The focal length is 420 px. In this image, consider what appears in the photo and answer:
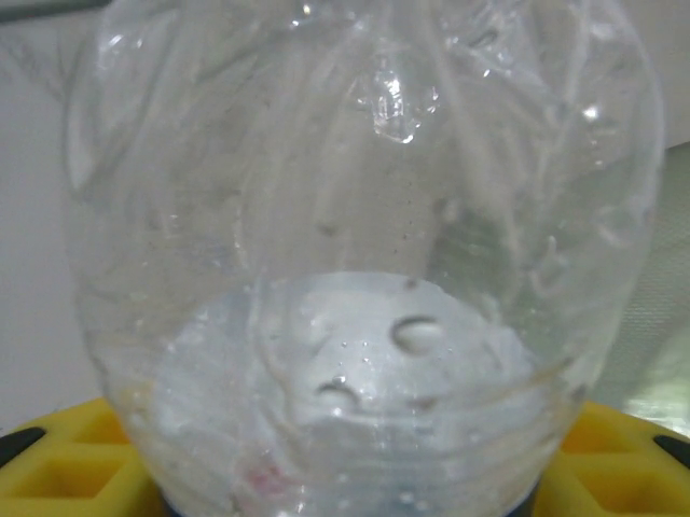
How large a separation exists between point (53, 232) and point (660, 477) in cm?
27.7

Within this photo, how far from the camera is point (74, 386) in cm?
23.3

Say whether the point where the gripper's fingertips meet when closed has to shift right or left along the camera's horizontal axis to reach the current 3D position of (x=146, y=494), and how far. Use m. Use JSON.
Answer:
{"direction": "left", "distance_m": 0.025}

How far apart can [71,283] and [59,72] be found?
125 mm

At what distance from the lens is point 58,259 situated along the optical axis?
9.27 inches

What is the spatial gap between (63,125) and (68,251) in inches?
2.88

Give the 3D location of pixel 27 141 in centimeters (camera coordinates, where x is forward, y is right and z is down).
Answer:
(23.4, -17.7, -6.5)

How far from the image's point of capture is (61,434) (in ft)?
0.209

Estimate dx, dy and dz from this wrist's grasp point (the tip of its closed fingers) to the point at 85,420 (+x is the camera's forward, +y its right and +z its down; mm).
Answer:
(-28, -43, -3)

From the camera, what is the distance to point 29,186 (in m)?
0.232

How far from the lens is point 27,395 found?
0.728 feet

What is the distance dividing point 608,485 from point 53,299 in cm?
26.4

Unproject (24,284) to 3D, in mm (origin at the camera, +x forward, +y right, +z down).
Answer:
(226, -173, 15)

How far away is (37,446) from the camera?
61 mm

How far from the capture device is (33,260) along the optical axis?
9.04 inches

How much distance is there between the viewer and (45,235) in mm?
234

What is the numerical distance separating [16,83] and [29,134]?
0.029 m

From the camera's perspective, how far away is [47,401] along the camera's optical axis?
226mm

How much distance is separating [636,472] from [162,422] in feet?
0.237

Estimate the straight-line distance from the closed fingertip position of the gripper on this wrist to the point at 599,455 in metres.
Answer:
0.051

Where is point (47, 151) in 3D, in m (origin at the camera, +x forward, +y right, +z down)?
(0.238, -0.169, -0.060)
